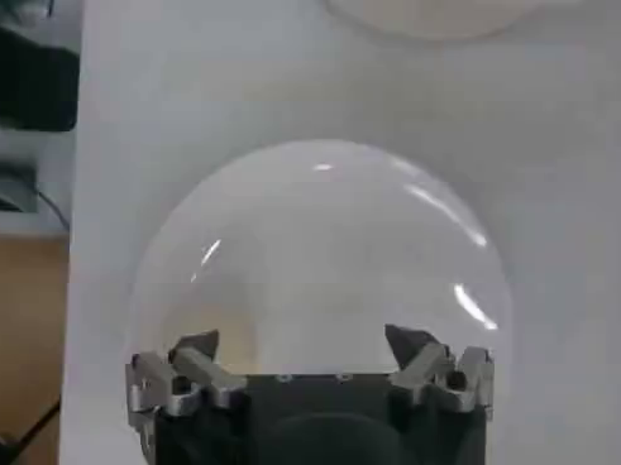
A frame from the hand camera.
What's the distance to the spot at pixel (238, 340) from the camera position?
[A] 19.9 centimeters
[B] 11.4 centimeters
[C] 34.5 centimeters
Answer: C
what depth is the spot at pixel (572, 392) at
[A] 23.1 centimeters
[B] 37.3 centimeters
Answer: B
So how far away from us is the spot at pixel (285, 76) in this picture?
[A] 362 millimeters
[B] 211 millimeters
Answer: A
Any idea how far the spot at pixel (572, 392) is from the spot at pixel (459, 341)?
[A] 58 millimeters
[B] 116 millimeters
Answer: B
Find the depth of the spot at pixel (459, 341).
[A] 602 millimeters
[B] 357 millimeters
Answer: B
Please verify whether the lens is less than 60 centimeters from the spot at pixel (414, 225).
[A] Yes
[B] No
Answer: A
